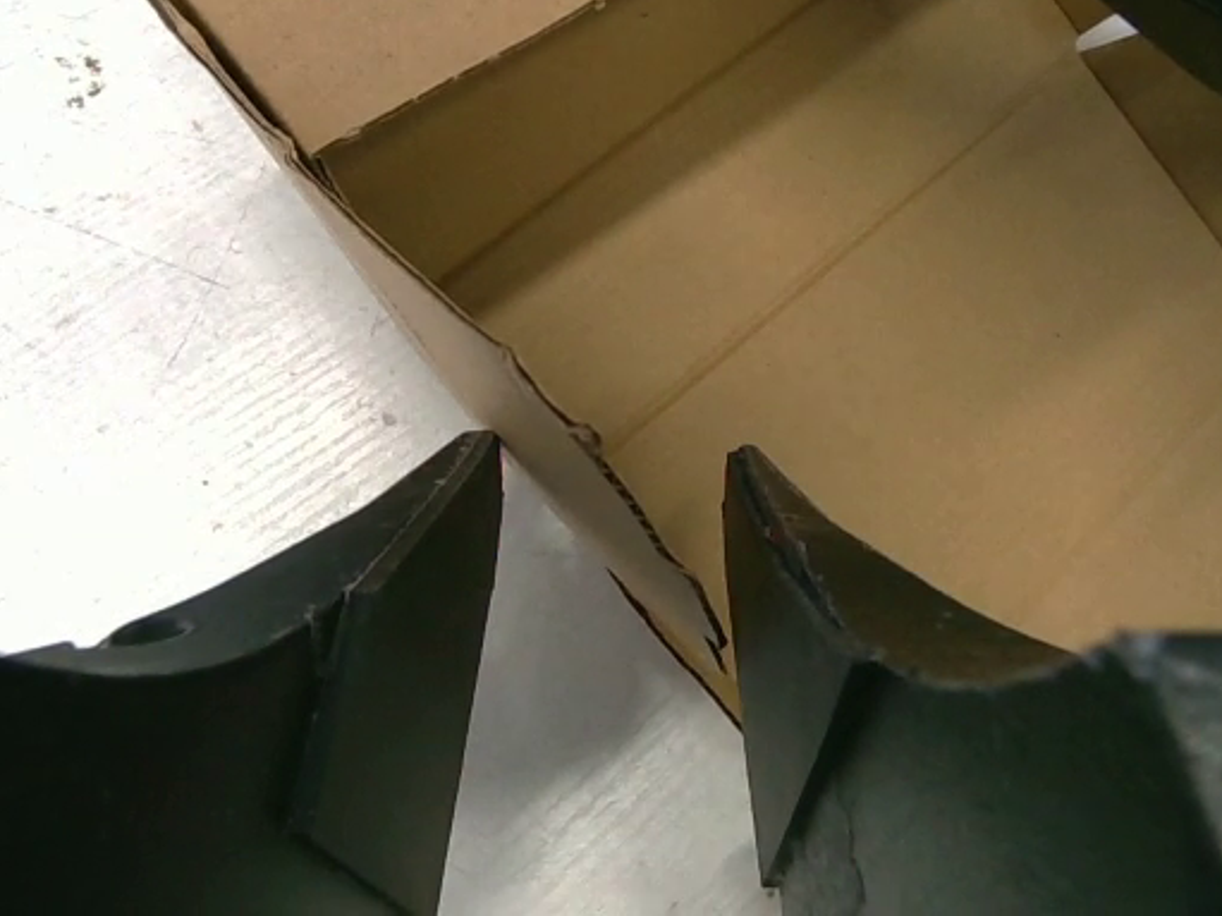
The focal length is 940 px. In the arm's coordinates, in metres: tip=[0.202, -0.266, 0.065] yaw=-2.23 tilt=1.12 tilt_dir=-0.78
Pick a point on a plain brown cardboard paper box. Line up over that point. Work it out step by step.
Plain brown cardboard paper box: pixel (697, 120)
Where the gripper would land: (569, 480)
Offset right in the picture ≈ 0.028 m
Offset up in the picture ≈ 0.083 m
Picture right, in the arm's axes = (cos(yaw), sin(yaw)) = (cos(-2.23), sin(-2.23)) = (-0.612, -0.790)
Picture up, in the arm's axes = (-sin(yaw), cos(yaw)) = (0.790, -0.612)
Move = offset right * picture right + offset up * picture up = 0.028 * (-0.612, -0.790) + 0.083 * (0.790, -0.612) = (0.048, -0.073) m
Goal = tip + move = (0.202, -0.266) + (0.048, -0.073) = (0.250, -0.339) m
Length of the move = sqrt(0.048^2 + (-0.073)^2) = 0.087 m
Lined up before moving (within 0.02 m)? 0.087 >= 0.02, so no
